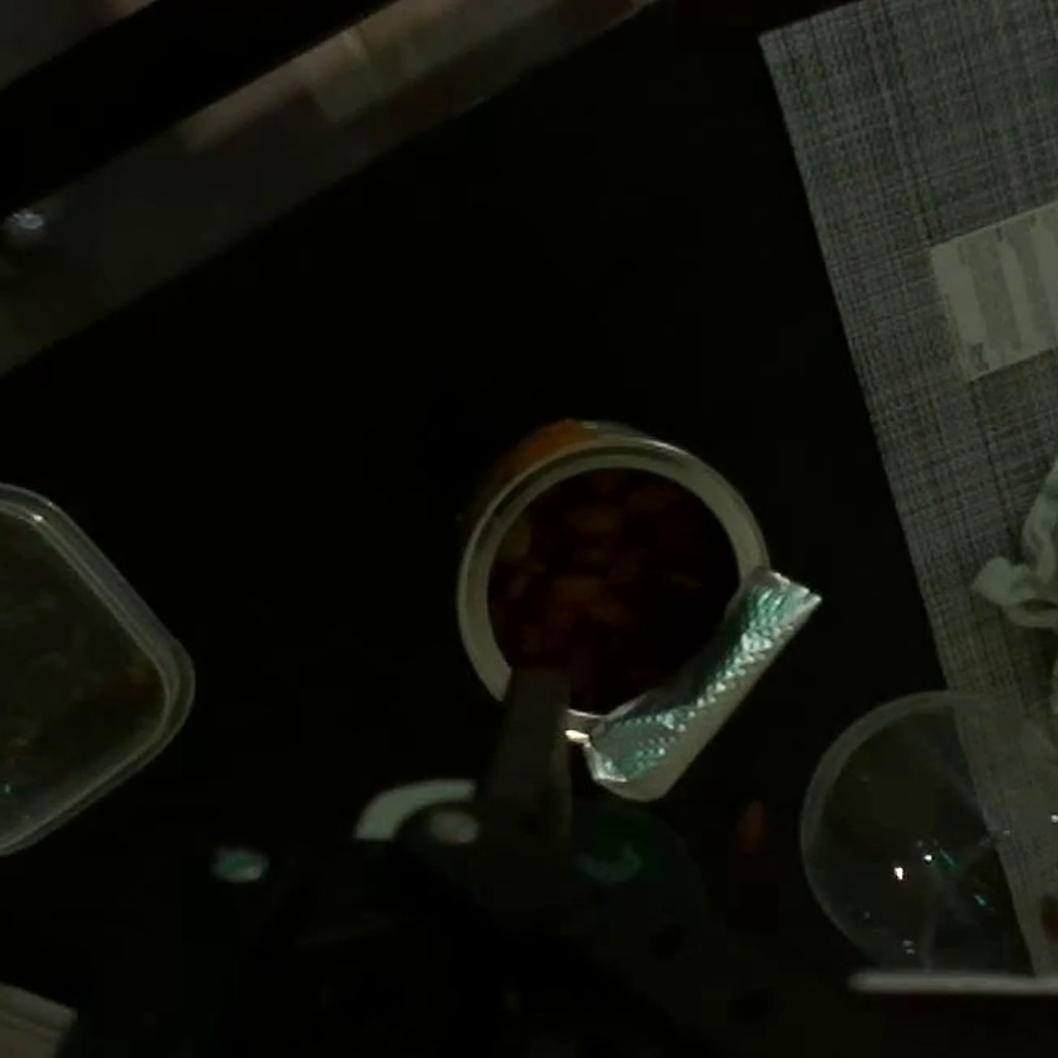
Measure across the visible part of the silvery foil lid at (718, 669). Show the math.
Real size ≈ 7.5 cm
Edges: (603, 784), (802, 586)
Size in the image = √((802 − 603)² + (784 − 586)²) = 281 px
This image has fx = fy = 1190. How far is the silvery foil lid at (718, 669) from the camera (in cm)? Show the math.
Depth = focal length × real size / size in the image = 1190 × 7.5 / 281 = 31.8 cm
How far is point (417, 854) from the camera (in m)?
0.11
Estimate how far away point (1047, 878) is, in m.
0.43
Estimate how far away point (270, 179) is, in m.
1.02
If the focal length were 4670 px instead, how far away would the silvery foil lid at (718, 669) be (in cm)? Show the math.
Depth = focal length × real size / size in the image = 4670 × 7.5 / 281 = 124.6 cm
